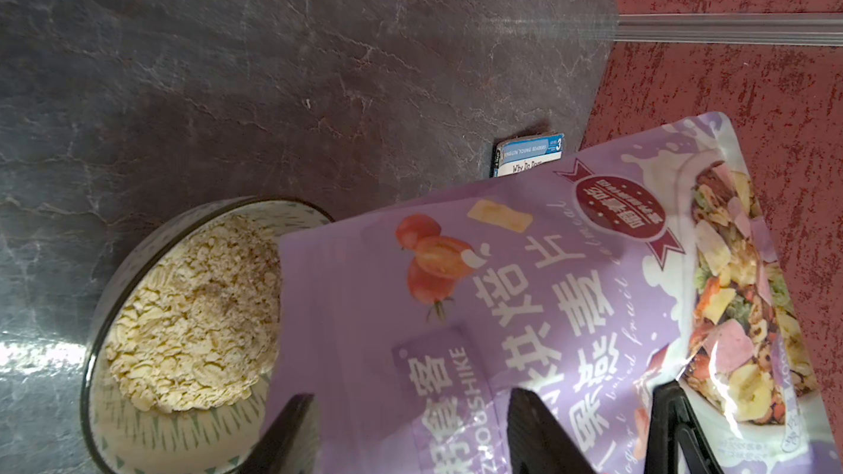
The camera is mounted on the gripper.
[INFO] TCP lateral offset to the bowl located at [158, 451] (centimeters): 10 left
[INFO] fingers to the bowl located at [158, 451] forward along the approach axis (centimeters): 4
